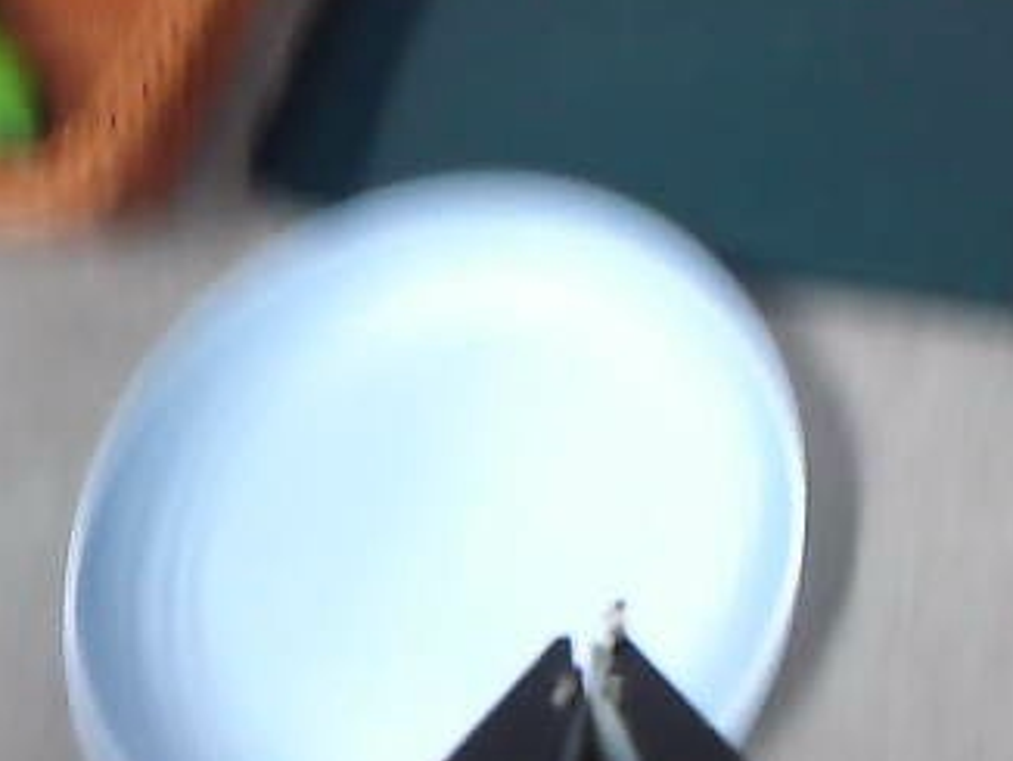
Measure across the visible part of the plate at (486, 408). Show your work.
Real size ≈ 20.6 cm
Edges: (67, 645), (787, 379)
Size in the image = √((787 - 67)² + (645 - 379)²) = 768 px
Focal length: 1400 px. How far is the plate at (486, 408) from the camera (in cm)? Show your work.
Distance = focal length · real size / size in the image = 1400 · 20.6 / 768 = 37.6 cm
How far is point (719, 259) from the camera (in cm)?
39.2
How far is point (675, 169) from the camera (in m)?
0.409
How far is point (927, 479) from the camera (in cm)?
35.2
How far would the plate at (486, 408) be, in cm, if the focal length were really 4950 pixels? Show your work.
Distance = focal length · real size / size in the image = 4950 · 20.6 / 768 = 132.8 cm
